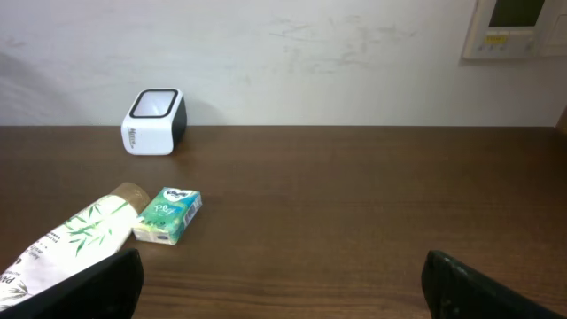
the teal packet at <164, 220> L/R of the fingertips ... left
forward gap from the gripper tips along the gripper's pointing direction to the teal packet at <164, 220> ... 0.193 meters
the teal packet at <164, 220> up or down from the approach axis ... down
